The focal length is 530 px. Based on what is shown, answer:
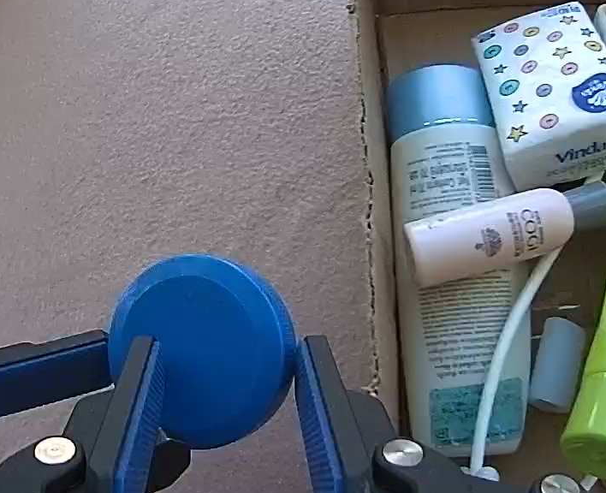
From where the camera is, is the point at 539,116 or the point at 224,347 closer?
the point at 224,347

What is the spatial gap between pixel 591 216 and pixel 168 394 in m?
0.136

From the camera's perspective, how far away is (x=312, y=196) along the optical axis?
0.229 meters

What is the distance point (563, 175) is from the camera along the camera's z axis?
0.553 feet

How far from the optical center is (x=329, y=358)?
113mm

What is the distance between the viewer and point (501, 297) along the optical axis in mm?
164

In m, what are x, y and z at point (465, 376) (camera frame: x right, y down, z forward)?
(0.052, 0.041, 0.160)

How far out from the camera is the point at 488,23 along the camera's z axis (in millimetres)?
237

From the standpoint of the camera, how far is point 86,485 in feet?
0.235

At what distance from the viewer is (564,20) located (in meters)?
0.180

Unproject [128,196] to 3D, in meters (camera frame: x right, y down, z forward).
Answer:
(-0.086, -0.024, 0.250)

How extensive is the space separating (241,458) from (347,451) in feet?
0.412

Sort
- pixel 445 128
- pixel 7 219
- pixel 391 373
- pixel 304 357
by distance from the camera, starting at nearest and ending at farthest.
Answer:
pixel 304 357 < pixel 391 373 < pixel 445 128 < pixel 7 219

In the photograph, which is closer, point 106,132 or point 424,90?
point 424,90

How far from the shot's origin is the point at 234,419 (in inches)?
4.63

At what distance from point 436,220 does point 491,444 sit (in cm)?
7.4

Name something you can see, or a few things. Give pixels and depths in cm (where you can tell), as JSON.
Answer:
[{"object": "blue cap", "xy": [203, 353], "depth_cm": 12.0}, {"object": "small pink bottle", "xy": [497, 234], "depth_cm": 15.1}, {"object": "white cable", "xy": [498, 361]}, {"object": "pink carpet", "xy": [52, 134], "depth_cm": 27.9}]

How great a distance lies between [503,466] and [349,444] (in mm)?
116
